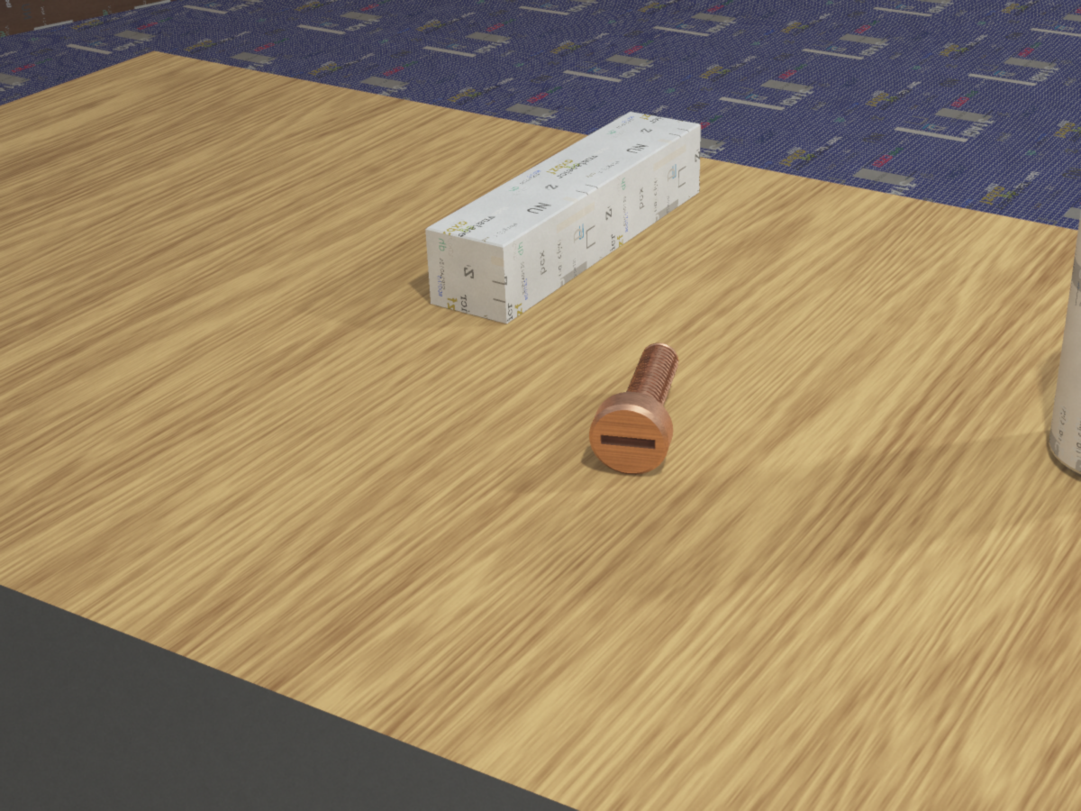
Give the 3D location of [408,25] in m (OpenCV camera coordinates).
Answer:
(-0.297, -0.854, 3.634)

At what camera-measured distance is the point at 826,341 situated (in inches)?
27.70

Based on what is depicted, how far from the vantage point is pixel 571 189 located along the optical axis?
765 millimetres

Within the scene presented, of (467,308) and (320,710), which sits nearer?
(320,710)

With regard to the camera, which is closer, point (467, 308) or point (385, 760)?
point (385, 760)

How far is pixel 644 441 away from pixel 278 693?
184 mm

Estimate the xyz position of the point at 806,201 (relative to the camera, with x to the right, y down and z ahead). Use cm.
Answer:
(13.9, -10.7, 84.4)

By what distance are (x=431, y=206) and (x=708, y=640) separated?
396mm

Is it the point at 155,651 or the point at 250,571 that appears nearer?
the point at 155,651

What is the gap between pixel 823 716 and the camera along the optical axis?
48.6 centimetres

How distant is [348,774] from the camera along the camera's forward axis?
45.3cm

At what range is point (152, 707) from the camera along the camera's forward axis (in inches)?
18.96

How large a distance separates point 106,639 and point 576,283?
32.4 centimetres

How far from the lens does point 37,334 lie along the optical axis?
73.5 cm

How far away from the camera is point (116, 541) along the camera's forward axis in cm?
58.3

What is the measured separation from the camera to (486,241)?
2.342 ft

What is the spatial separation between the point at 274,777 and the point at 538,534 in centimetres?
15.6
